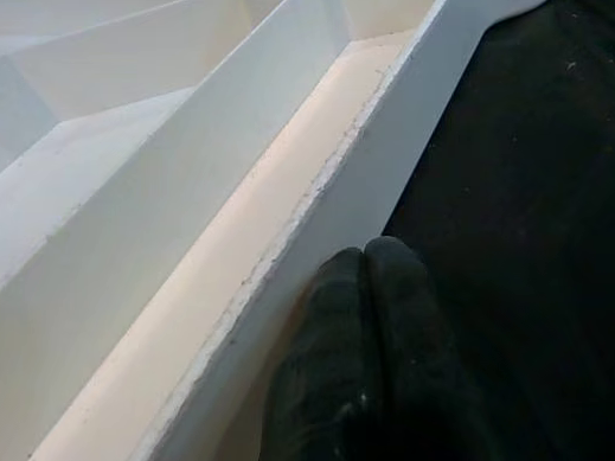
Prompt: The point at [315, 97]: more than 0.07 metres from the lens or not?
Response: Yes.

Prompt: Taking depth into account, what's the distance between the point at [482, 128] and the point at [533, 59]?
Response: About 0.045 metres.

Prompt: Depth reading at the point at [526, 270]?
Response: About 0.103 metres.

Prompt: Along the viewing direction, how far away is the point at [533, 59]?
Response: About 0.161 metres.

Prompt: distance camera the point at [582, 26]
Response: About 0.166 metres.

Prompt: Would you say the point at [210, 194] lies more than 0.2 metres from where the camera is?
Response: No.

